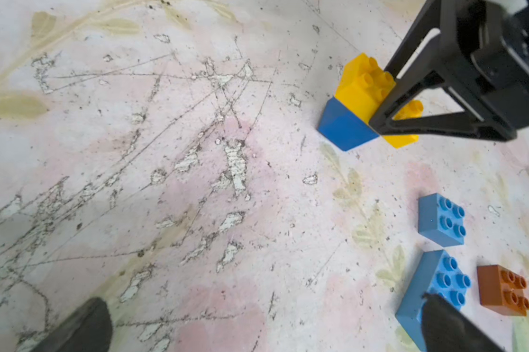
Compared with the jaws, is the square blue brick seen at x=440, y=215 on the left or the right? Right
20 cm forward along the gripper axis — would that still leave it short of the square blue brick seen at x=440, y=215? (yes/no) No
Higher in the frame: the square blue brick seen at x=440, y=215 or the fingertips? The square blue brick seen at x=440, y=215
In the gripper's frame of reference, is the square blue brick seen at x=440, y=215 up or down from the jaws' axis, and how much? Down 9.0 cm
